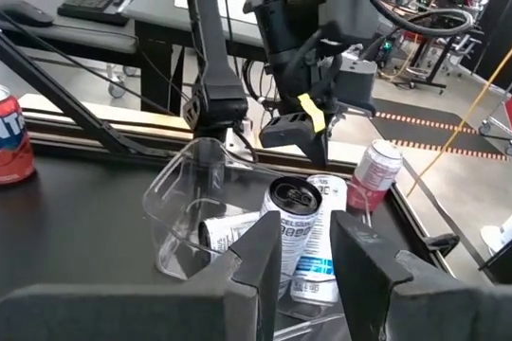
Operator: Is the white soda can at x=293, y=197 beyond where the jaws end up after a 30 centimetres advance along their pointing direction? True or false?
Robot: False
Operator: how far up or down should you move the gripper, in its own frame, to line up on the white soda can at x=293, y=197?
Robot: 6.7 centimetres down
